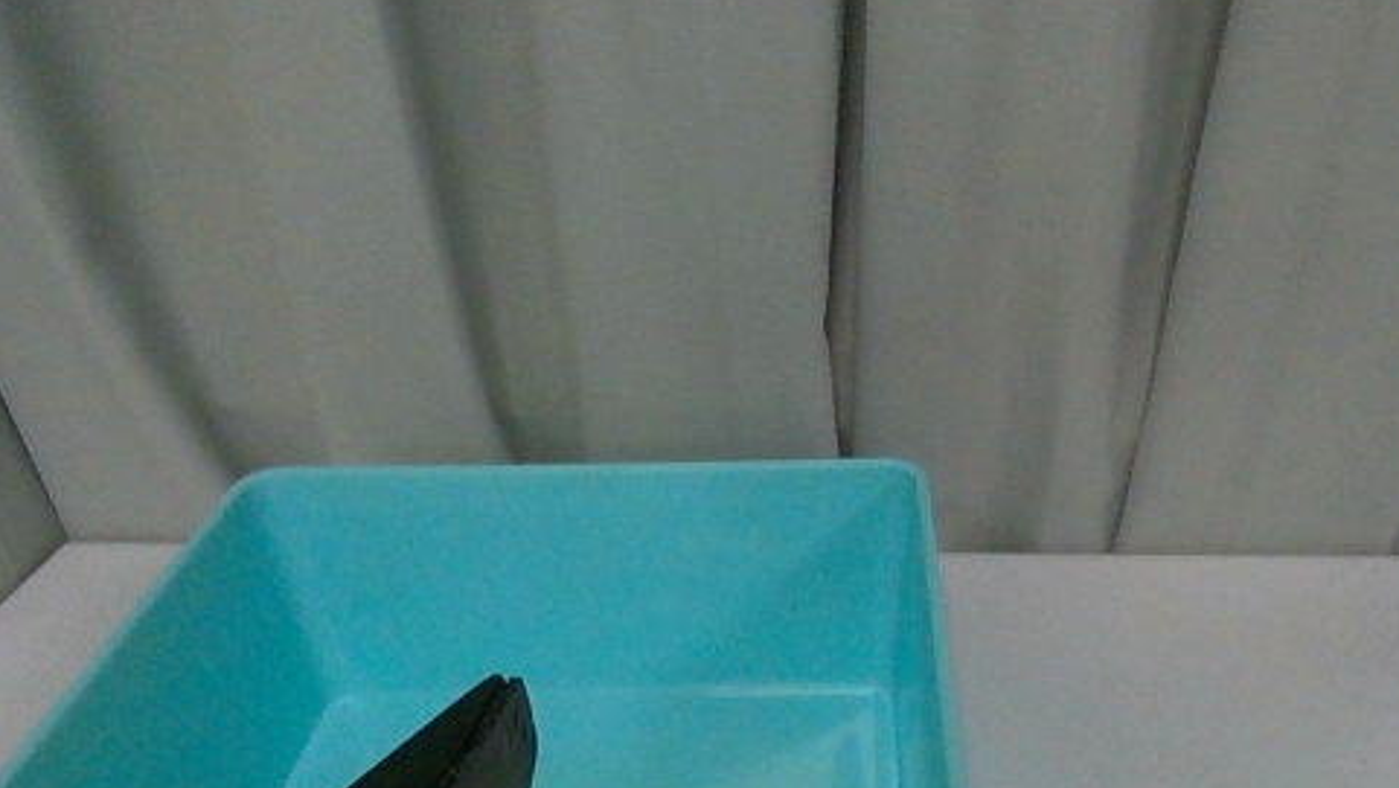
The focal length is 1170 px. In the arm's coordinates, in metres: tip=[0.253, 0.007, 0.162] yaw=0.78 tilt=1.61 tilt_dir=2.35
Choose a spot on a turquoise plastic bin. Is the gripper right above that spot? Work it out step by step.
Turquoise plastic bin: at (929, 603)
Spot straight below the gripper: below the image
Error right in the image ≈ 0.009 m
Error up in the image ≈ 0.197 m
Image right, in the arm's axes = (cos(yaw), sin(yaw)) = (cos(0.78), sin(0.78)) = (0.711, 0.703)
Image up, in the arm's axes = (-sin(yaw), cos(yaw)) = (-0.703, 0.711)
Move = error right × image right + error up × image up = 0.009 × (0.711, 0.703) + 0.197 × (-0.703, 0.711) = (-0.132, 0.146) m
Goal = tip + move = (0.253, 0.007) + (-0.132, 0.146) = (0.121, 0.153) m
Distance to move = √((-0.132)² + 0.146²) = 0.197 m
Lined up (within 0.02 m)? 0.197 ≥ 0.02, so no
